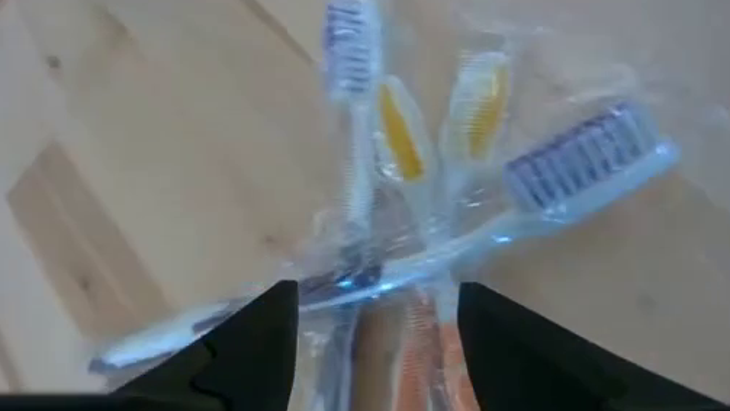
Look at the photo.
pixel (665, 57) to pixel (360, 259) straight line (cm): 9.3
camera depth of pixel (112, 375) (cm): 16.1
distance camera to pixel (241, 314) (cm): 8.4
straight-line distance pixel (112, 375) to pixel (115, 100) (cm): 10.3
distant one of pixel (115, 100), pixel (314, 403): pixel (115, 100)
